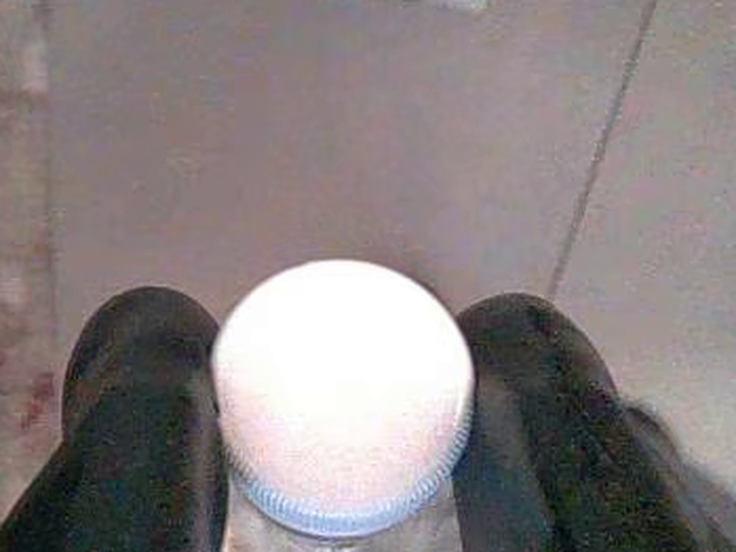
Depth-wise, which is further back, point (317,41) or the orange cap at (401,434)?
This image doesn't seem to have an orange cap in it.
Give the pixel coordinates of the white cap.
(346,380)
